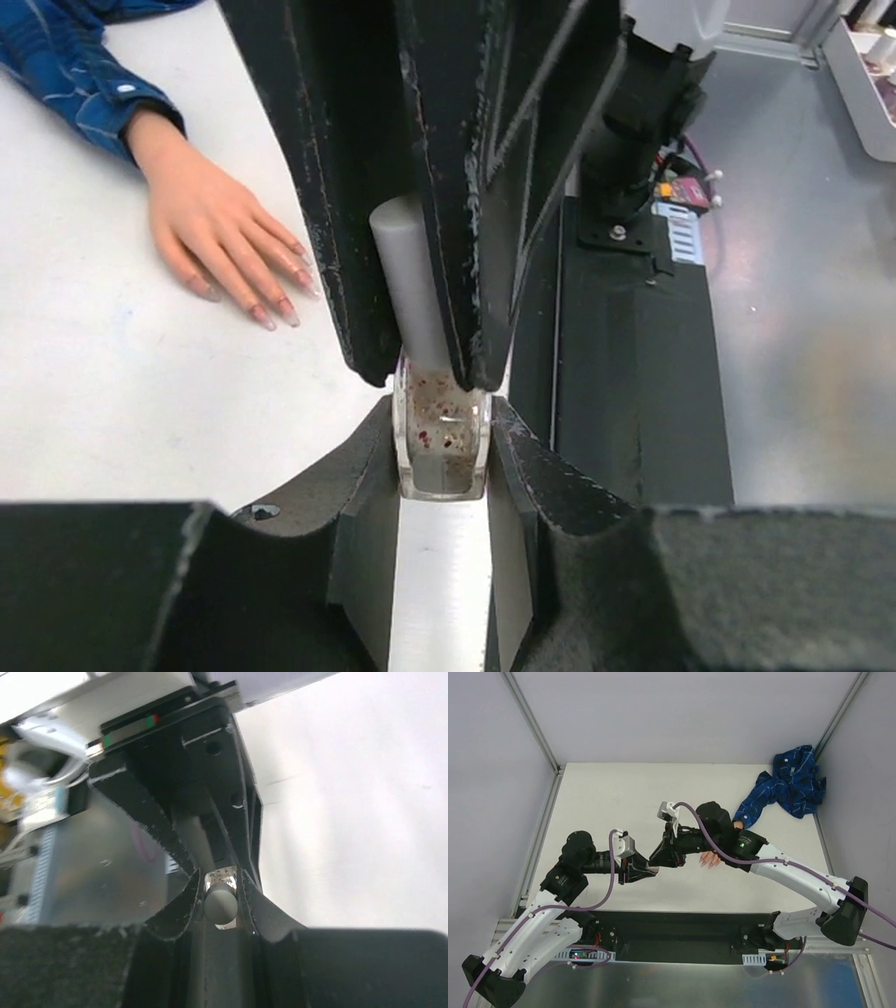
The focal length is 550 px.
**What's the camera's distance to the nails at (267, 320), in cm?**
Roughly 42.2 centimeters from the viewpoint.

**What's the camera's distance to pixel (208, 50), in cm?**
Roughly 58.6 centimeters from the viewpoint.

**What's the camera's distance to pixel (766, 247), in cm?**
Roughly 51.0 centimeters from the viewpoint.

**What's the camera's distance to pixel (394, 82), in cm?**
Roughly 10.3 centimeters from the viewpoint.

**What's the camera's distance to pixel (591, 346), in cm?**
Roughly 43.7 centimeters from the viewpoint.

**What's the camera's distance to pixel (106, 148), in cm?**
Roughly 47.3 centimeters from the viewpoint.

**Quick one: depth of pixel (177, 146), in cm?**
Its depth is about 45.9 centimeters.

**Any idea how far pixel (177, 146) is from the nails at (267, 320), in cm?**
Roughly 17.7 centimeters in a straight line.

